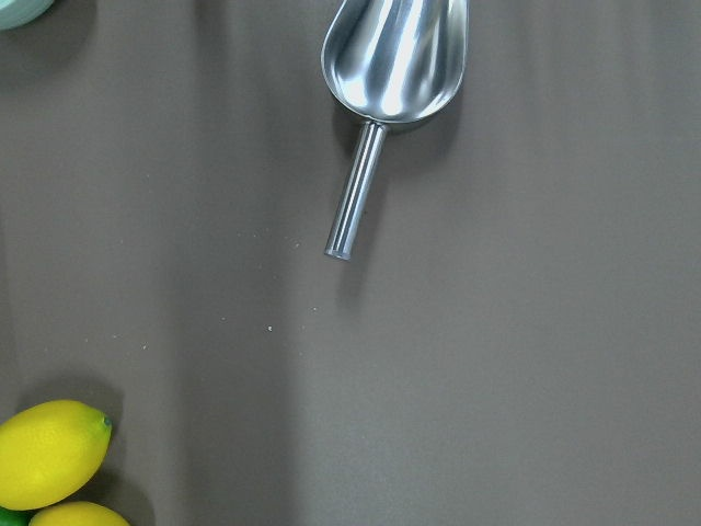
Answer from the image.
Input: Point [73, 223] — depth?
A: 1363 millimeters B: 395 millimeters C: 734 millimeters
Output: B: 395 millimeters
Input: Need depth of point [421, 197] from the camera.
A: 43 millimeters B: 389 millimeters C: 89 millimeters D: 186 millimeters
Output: B: 389 millimeters
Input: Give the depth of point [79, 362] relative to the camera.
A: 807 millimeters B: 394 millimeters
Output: B: 394 millimeters
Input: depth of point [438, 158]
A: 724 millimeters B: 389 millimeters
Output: B: 389 millimeters
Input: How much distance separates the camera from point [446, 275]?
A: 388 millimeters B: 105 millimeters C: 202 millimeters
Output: A: 388 millimeters
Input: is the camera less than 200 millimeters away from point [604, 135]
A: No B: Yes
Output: A: No
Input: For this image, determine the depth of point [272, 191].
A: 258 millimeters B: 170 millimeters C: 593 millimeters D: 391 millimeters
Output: D: 391 millimeters
